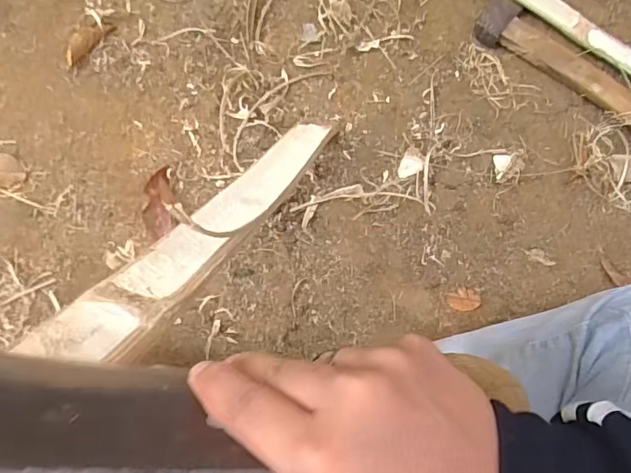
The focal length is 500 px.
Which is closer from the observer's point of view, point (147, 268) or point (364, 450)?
point (364, 450)

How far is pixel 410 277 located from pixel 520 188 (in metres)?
0.162

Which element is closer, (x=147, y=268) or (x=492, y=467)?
(x=492, y=467)

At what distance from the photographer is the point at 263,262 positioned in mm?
561

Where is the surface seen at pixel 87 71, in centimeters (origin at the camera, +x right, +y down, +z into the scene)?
(-23.4, -17.4, 59.6)

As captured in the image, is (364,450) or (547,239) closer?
(364,450)

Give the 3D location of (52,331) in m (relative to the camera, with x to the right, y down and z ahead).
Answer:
(-0.109, 0.041, 0.238)

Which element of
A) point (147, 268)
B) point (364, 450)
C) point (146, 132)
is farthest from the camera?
point (146, 132)

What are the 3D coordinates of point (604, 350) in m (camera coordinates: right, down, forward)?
(0.224, 0.088, 0.356)

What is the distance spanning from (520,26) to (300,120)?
0.267 m

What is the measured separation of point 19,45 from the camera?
60.5 centimetres

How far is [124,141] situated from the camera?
590mm

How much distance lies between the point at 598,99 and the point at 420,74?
200 millimetres

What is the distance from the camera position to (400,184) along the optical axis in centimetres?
54.7

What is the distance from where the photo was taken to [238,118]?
1.894ft

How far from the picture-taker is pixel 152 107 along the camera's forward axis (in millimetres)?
590

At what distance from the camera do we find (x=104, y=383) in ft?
0.704

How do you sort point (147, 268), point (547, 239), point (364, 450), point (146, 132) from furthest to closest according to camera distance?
point (146, 132), point (547, 239), point (147, 268), point (364, 450)

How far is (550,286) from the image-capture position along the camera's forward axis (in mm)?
524

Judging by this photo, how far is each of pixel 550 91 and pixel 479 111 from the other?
8.5cm

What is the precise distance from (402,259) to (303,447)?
0.384m

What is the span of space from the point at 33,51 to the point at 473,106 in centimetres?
47.2

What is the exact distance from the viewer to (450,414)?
7.48 inches
